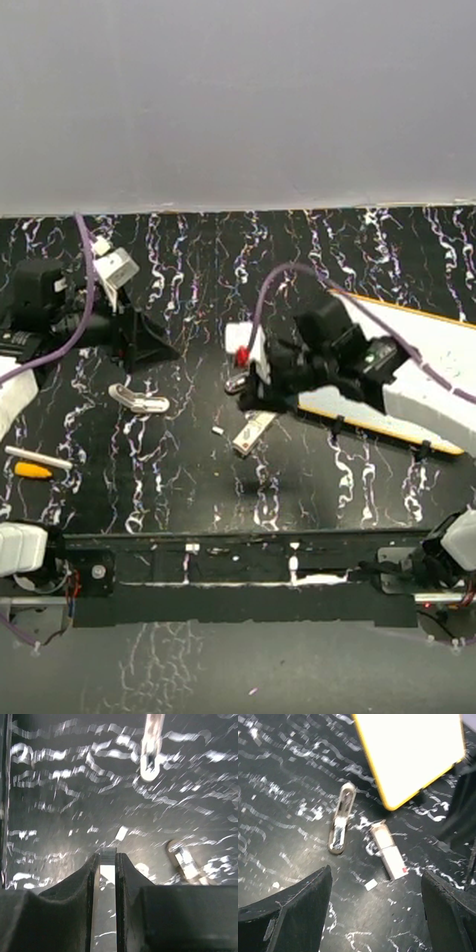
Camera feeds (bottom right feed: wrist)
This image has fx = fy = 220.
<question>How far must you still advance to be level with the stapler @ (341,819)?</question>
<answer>18.6 cm</answer>
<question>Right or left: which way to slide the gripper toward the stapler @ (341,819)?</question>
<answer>left</answer>
